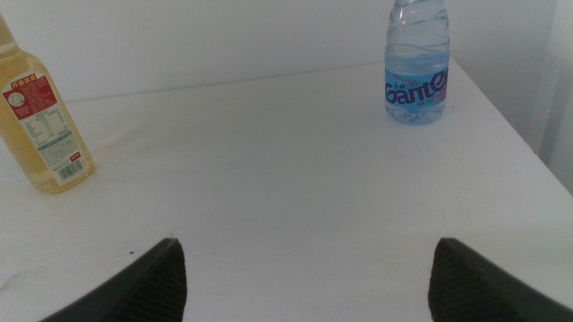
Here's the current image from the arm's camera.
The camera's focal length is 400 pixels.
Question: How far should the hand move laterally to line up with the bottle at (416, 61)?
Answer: 126 mm right or so.

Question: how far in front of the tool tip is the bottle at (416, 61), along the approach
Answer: 325 mm along the approach axis.

